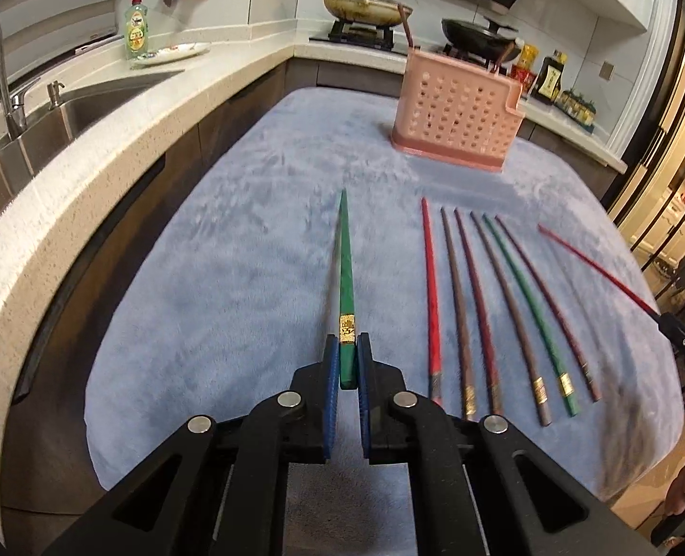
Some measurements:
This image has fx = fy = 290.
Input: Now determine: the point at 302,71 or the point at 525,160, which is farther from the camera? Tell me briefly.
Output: The point at 302,71, I'd say.
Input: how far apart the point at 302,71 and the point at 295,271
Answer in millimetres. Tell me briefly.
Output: My estimate is 747 millimetres.
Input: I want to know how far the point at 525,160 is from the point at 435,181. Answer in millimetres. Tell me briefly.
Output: Around 288 millimetres.
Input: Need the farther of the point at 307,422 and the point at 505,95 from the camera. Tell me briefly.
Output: The point at 505,95, I'd say.
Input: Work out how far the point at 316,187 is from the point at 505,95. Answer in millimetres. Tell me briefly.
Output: I'd say 287 millimetres.
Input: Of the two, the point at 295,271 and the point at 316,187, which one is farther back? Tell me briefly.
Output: The point at 316,187, by depth.
